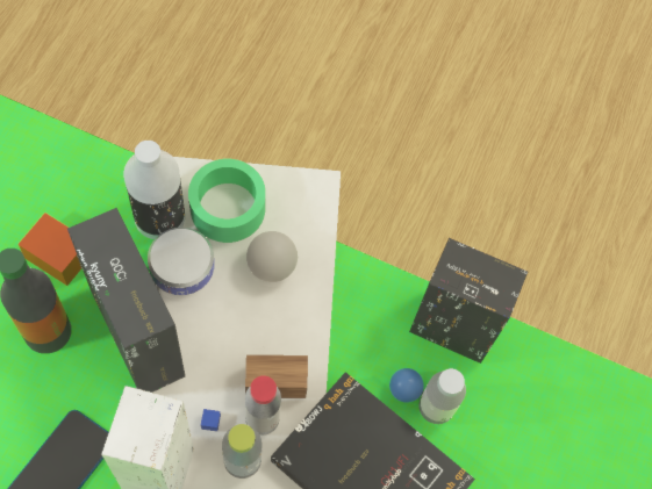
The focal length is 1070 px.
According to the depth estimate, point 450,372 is 1.26m from the camera.
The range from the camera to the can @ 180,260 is 1.38m.
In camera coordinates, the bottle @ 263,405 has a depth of 1.23m.
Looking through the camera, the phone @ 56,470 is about 1.29m away.
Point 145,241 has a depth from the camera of 1.43m.
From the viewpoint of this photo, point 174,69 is 2.61m away.
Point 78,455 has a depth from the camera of 1.30m.
